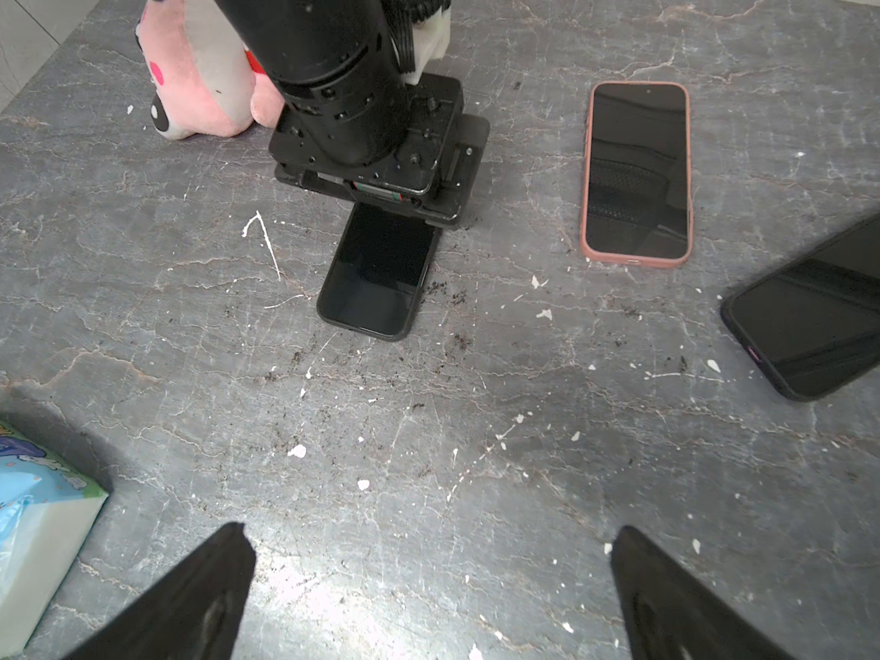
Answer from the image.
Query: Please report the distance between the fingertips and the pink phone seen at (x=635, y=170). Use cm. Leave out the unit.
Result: 29.0
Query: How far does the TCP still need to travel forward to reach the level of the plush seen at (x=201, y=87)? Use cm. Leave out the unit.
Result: 27.4
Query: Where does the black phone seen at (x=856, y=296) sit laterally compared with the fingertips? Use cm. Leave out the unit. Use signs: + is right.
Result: +27.4
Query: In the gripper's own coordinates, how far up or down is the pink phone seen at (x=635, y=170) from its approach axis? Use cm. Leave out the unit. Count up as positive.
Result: +6.4
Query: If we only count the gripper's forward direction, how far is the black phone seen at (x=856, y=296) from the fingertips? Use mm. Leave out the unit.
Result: 165
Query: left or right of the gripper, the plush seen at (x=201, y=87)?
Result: left
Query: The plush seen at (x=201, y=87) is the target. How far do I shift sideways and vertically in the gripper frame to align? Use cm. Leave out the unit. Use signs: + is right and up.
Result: [-18.5, +11.8]
